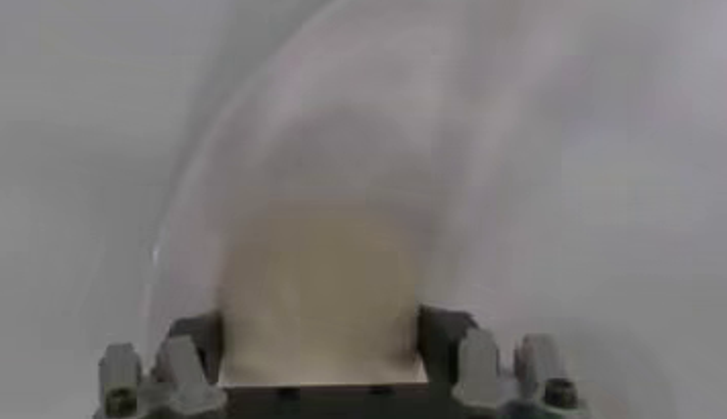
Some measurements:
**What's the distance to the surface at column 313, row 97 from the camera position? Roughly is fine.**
0.23 m.

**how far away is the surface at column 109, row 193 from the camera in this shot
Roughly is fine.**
0.25 m.

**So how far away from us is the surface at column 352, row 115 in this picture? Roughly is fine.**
0.24 m.

